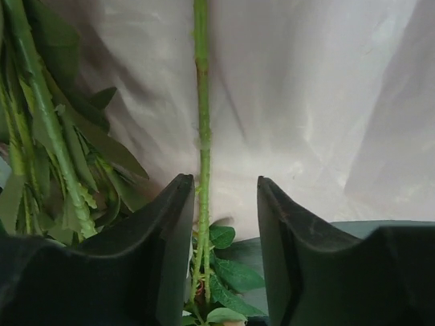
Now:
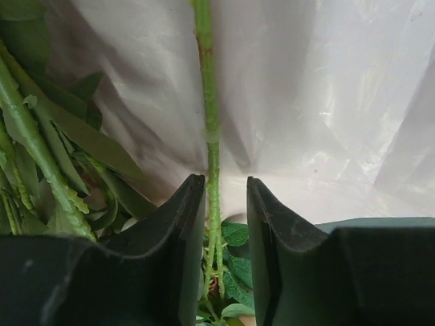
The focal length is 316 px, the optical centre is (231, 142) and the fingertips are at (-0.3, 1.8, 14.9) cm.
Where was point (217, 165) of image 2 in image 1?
[208, 170]
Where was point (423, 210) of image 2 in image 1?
[386, 214]
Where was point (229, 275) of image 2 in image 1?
[215, 279]
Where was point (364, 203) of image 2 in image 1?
[336, 208]
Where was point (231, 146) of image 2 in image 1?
[219, 154]
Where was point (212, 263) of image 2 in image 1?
[199, 266]
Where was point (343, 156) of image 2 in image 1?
[317, 165]
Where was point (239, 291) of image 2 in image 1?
[225, 294]
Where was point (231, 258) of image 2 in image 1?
[217, 260]
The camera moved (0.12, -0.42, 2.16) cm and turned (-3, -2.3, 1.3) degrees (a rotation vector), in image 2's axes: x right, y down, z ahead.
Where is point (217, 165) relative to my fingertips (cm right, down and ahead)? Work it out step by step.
In image 1: (208, 170)
Lens distortion: small, but the point shifts too little to triangulate reliably
Estimated depth ≈ 14.9 cm
Right of the camera = (x - centre x) · depth / focal length = (217 - 231) · 14.9 / 316 = -0.7 cm
Down from the camera = (y - centre y) · depth / focal length = (165 - 142) · 14.9 / 316 = 1.1 cm
From the fingertips = (right, down, depth) - fingertips = (-0.7, 1.1, 14.9) - (-0.3, 1.8, 14.9) = (-0.4, -0.7, 0.0) cm
Between the fingers? maybe
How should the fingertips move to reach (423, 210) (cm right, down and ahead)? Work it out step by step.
In image 1: (386, 214)
Lens distortion: small
Without the rotation = (386, 214) rotated by (3, 2.3, -1.3) degrees = (402, 194)
Parallax in x = 402 - 423 = -21 px
Pixels from centre = 402 - 231 = 171 px
Depth = (focal length · move right - pixels from centre · move ahead) / parallax = (316 · 0.12 - 171 · 2.16) / (-21) = (37.92 - 369.36) / (-21) = -331.44 / (-21) = 15.8 cm
Right of the camera = (x - centre x) · depth / focal length = (423 - 231) · 15.8 / 316 = 9.6 cm
Down from the camera = (y - centre y) · depth / focal length = (210 - 142) · 15.8 / 316 = 3.4 cm
From the fingertips = (right, down, depth) - fingertips = (9.6, 3.4, 15.8) - (-0.3, 1.8, 14.9) = (9.9, 1.6, 0.9) cm
Between the fingers? no
